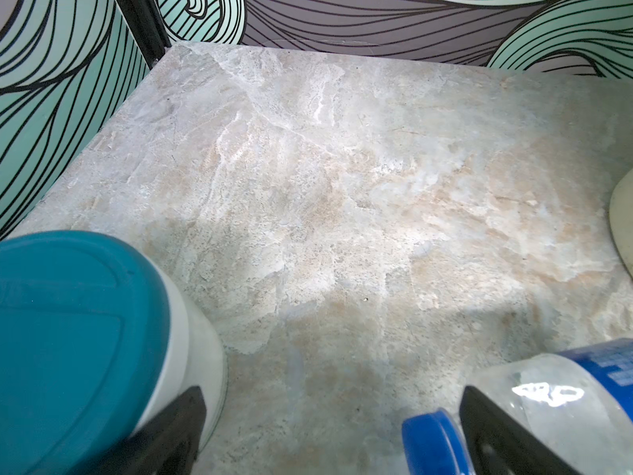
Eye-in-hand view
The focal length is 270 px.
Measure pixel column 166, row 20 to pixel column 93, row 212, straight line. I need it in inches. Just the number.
11.7
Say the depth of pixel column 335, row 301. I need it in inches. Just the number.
6.6
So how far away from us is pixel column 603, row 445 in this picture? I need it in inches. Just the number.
3.3
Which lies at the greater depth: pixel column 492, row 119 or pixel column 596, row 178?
pixel column 492, row 119
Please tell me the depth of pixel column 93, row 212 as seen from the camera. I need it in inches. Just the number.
8.3
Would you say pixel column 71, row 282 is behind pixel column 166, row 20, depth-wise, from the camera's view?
no
